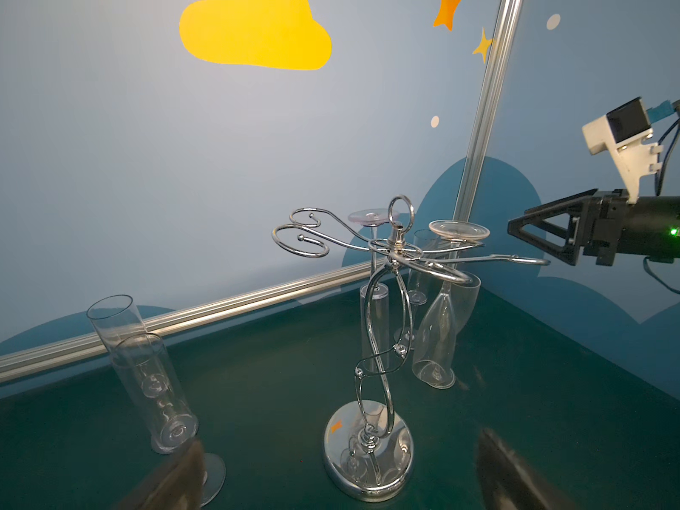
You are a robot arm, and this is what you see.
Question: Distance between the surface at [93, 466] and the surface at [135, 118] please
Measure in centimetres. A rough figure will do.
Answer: Somewhere around 49 cm.

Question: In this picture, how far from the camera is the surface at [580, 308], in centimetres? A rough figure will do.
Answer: The camera is 66 cm from the surface at [580, 308].

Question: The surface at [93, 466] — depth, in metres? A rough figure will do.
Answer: Roughly 0.39 m.

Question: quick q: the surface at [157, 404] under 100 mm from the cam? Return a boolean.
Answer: false

